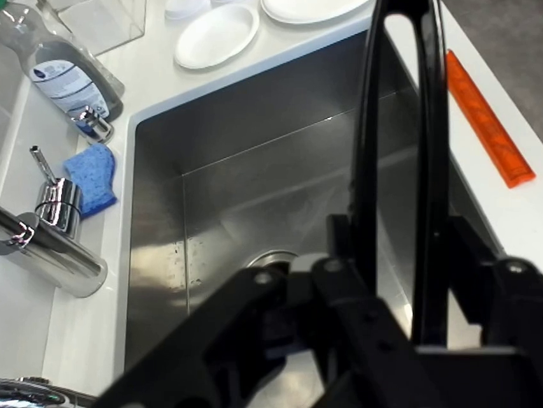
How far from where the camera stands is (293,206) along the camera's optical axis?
77.2 cm

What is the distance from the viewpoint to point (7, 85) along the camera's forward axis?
0.689 metres

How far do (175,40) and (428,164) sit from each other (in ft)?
2.544

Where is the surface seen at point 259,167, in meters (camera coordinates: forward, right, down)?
(0.846, -0.021, -0.066)

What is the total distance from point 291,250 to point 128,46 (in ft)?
1.641

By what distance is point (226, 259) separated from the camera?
30.08 inches

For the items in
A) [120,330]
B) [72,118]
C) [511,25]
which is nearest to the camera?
[120,330]

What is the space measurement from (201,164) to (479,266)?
788mm

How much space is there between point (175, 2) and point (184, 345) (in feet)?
2.966

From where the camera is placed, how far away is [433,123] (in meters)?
0.152

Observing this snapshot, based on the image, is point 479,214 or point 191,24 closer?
point 479,214

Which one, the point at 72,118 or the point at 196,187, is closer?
the point at 72,118

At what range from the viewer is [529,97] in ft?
4.843

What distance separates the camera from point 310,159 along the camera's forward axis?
2.663 ft

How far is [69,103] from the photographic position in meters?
0.717

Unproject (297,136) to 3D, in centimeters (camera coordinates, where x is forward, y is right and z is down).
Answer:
(84.9, 4.8, -12.3)

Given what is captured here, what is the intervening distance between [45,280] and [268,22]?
505 mm

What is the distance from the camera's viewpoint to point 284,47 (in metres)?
0.721

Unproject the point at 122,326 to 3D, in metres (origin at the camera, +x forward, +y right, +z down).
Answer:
(0.556, -0.171, 0.142)

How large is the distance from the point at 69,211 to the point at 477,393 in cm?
56.9

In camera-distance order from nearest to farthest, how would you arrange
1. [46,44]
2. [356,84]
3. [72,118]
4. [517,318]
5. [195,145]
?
[517,318] < [46,44] < [72,118] < [356,84] < [195,145]

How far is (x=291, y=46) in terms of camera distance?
2.356ft
